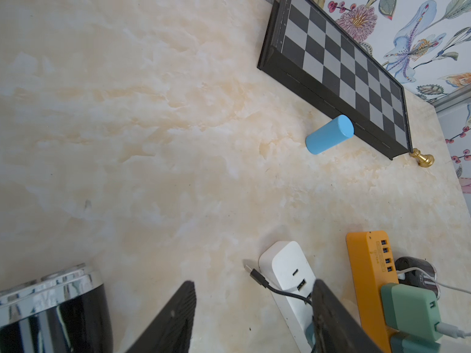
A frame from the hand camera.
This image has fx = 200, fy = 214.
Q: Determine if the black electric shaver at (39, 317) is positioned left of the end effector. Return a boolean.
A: true
